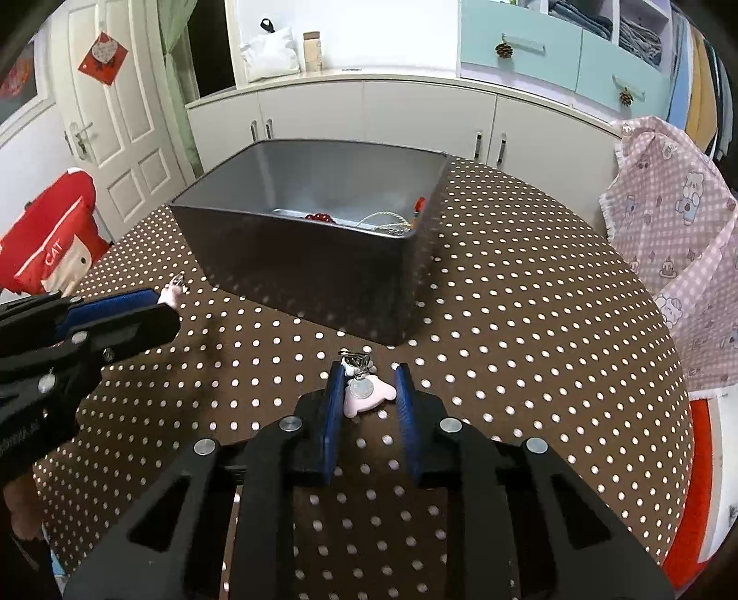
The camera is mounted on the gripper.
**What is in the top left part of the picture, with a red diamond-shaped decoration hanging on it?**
It is a white paneled door.

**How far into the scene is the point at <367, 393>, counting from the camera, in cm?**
11.8

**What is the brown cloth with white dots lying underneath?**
An open dark bin

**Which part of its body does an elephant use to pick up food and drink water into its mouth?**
An elephant uses its trunk.

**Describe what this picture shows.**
A black gripper with blue-lined jaws is around a small pink trinket on a polka-dot tablecloth, in a room with white cabinets.

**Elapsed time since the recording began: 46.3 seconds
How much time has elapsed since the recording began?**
46.3 seconds have elapsed since the recording began.

